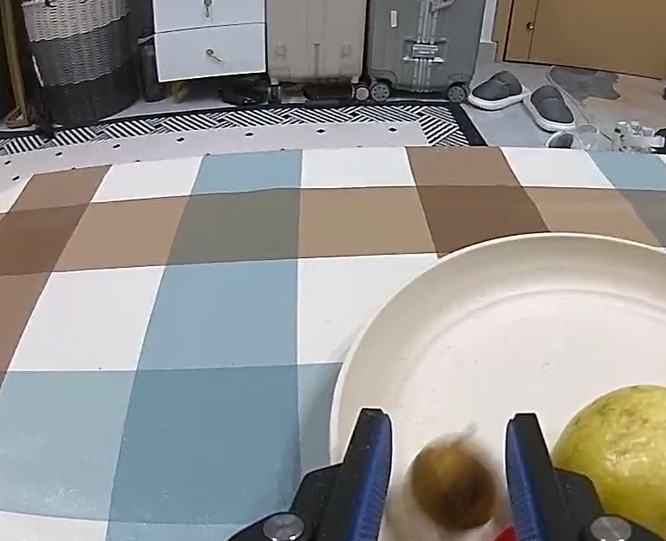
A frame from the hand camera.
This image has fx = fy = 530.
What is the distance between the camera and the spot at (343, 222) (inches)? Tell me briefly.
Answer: 10.8 inches, roughly.
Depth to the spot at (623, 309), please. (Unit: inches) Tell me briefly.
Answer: 8.0 inches from the camera.
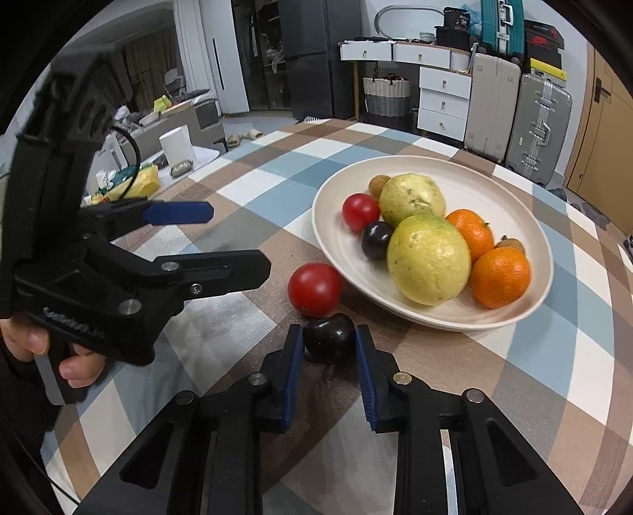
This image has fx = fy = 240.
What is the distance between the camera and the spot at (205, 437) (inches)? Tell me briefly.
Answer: 2.3 inches, roughly.
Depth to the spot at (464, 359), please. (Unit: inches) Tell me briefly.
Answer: 4.3 inches from the camera.
